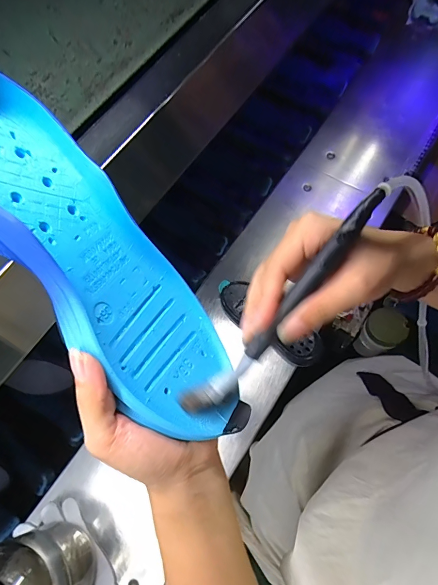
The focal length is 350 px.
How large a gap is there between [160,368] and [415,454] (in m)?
0.242

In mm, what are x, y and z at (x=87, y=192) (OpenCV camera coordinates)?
(-84, -64, 226)

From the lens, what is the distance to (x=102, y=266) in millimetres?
226

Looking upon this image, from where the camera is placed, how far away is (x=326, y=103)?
106.4 cm

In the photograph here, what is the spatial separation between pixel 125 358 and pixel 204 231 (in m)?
0.666

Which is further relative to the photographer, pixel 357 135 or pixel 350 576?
pixel 357 135

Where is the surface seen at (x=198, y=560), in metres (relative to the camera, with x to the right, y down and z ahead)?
(-0.013, 0.165, 0.218)

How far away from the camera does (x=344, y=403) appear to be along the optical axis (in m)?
0.455

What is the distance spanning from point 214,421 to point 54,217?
0.162 m

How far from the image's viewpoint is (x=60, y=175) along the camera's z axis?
0.221 m

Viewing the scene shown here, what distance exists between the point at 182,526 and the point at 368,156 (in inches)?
35.54

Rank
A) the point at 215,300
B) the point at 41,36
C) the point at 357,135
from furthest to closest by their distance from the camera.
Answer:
1. the point at 357,135
2. the point at 215,300
3. the point at 41,36

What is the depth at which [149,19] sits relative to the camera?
0.380m

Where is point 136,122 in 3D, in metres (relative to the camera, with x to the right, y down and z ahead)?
(-0.074, -0.152, 0.317)

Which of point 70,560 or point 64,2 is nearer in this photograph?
point 64,2

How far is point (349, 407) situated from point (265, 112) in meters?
0.805

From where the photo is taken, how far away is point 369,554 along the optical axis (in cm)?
22.6

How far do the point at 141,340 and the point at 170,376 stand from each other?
1.21 inches

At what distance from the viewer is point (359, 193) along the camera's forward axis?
2.714ft

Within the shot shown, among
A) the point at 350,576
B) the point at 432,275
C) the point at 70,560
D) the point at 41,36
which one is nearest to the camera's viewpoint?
the point at 350,576

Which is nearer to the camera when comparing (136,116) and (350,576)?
(350,576)

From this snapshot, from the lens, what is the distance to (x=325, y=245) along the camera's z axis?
0.703ft

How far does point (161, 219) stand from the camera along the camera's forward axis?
0.858 m
